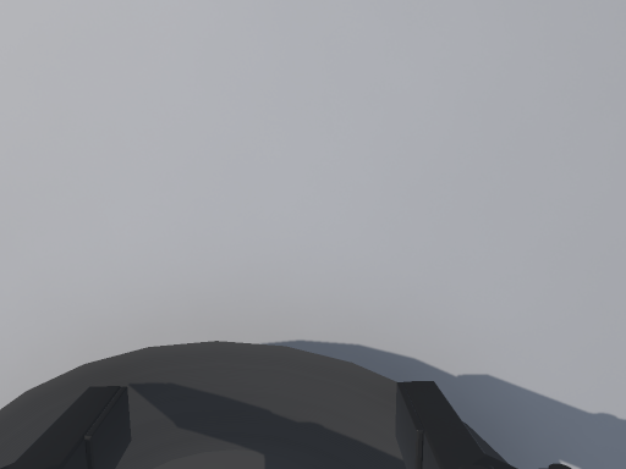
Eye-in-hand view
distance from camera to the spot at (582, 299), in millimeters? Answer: That's 154 mm.
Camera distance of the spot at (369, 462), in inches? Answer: Roughly 6.1 in.
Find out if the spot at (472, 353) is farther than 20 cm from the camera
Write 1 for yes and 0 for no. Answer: 0
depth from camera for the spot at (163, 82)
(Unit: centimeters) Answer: The depth is 14.3 cm.
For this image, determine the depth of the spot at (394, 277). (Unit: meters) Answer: The spot at (394, 277) sits about 0.153 m away.
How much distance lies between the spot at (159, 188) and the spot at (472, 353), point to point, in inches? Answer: About 4.3 in.
